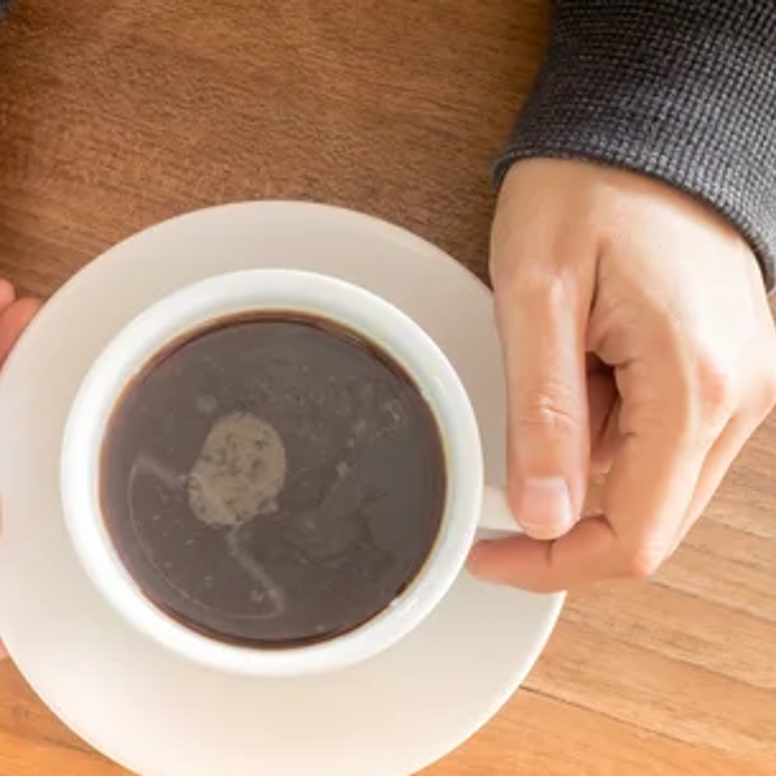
- what's the real distance the white saucer at x=176, y=690 to the white coffee cup at x=372, y=332
Report lengths in centimeters.
- 10.5 cm
- For this image, determine the depth of the white saucer at x=176, y=690. Report lengths in centimeters.
- 50.8 cm
- What's the distance from my viewpoint to pixel x=24, y=69? Report lengths in centimeters.
- 55.0 cm
- Tell me how far into the scene pixel x=97, y=680 sits, measured from the camera. Report lengths in centimeters.
- 50.8 cm
